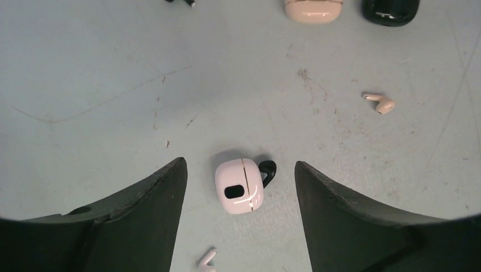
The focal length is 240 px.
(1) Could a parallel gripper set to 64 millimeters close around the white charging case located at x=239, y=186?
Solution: Yep.
